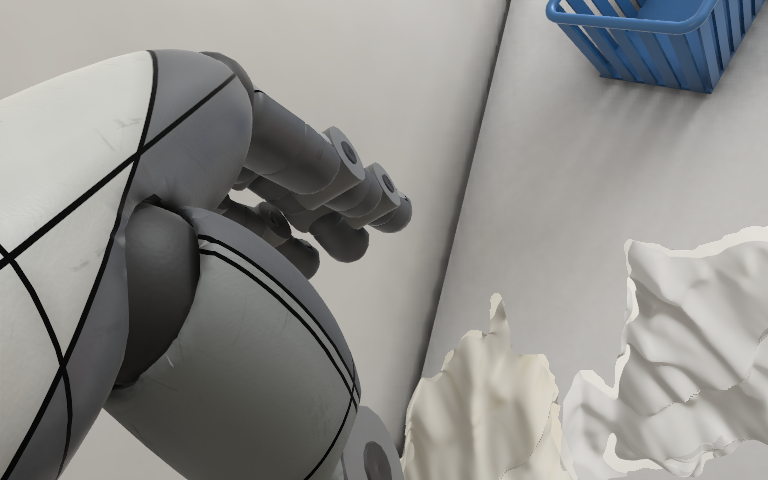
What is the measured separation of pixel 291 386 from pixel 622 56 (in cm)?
55.1

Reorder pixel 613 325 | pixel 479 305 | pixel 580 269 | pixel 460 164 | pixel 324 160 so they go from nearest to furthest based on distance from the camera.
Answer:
pixel 324 160 < pixel 613 325 < pixel 580 269 < pixel 479 305 < pixel 460 164

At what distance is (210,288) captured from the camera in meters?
0.09

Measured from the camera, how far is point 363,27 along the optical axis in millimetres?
502

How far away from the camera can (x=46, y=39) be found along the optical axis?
1.020 feet

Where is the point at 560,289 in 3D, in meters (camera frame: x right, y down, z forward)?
(0.131, 0.037, 0.503)

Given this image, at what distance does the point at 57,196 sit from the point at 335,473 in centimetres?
5.7

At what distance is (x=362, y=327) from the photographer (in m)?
0.49

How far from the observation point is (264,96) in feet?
0.48

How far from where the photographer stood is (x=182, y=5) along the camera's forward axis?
37.2cm

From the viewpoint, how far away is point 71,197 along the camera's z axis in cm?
7.5

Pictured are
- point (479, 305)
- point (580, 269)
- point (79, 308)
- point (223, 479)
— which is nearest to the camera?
point (79, 308)

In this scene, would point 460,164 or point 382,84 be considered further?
point 460,164

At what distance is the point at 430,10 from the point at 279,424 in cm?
53.7

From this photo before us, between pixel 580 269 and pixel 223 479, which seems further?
pixel 580 269

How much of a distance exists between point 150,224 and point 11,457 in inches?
1.29

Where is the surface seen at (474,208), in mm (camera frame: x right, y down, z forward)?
(78, -27, 585)

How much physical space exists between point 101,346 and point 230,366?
1.8 cm

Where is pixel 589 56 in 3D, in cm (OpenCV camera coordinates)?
(16.6, -14.8, 54.8)

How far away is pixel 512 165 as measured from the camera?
584 millimetres

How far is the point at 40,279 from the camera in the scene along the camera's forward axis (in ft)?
0.22

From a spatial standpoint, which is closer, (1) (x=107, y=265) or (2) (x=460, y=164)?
(1) (x=107, y=265)

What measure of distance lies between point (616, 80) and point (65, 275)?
562mm
